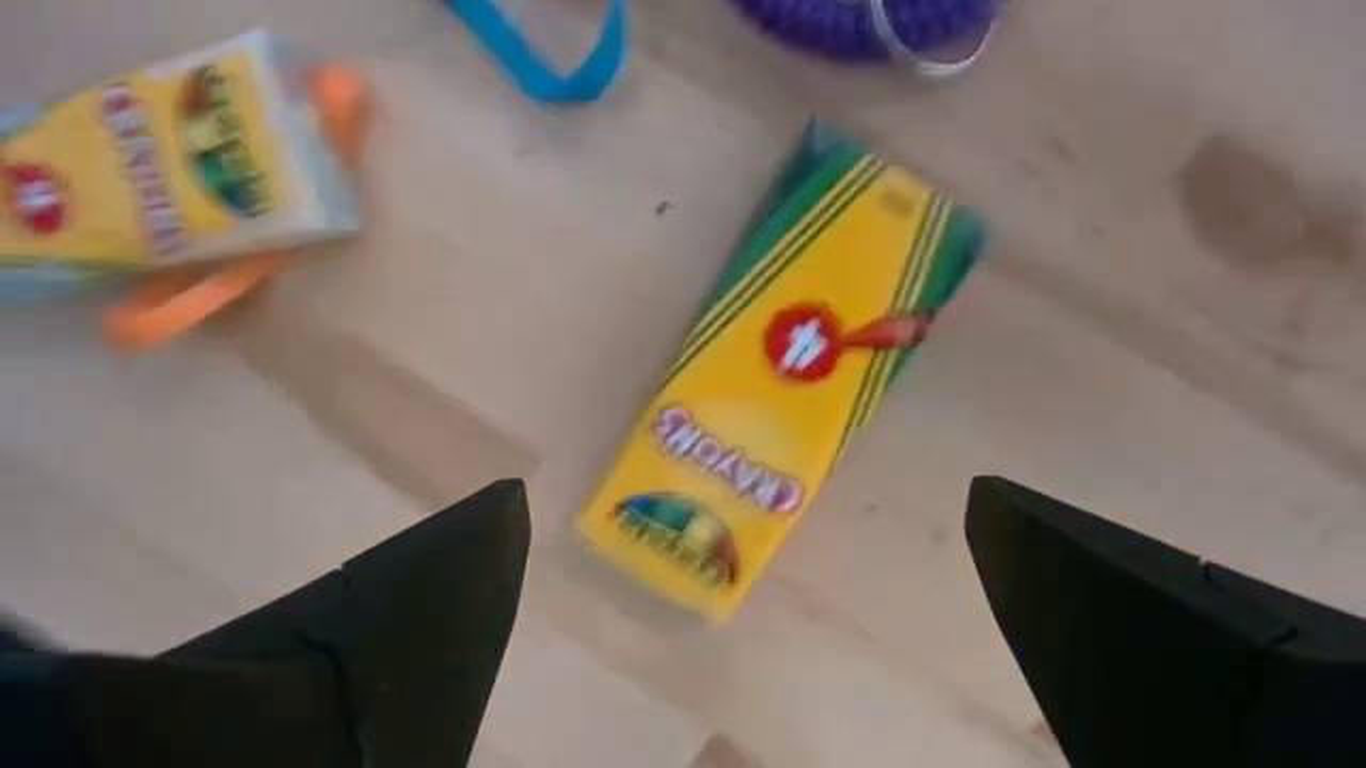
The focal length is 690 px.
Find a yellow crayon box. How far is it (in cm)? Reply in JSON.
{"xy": [861, 246], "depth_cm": 12.6}
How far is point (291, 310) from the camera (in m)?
0.156
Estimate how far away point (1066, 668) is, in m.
0.083
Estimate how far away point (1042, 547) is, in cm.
8.7
